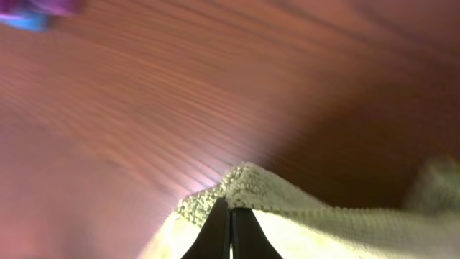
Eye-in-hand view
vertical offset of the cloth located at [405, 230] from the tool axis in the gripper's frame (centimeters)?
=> Move the gripper 7.4 centimeters down.
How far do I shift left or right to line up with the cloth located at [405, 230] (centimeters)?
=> About 13.6 centimeters right, I think.
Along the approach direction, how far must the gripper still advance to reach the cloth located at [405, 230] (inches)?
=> Around 2.3 inches to go.
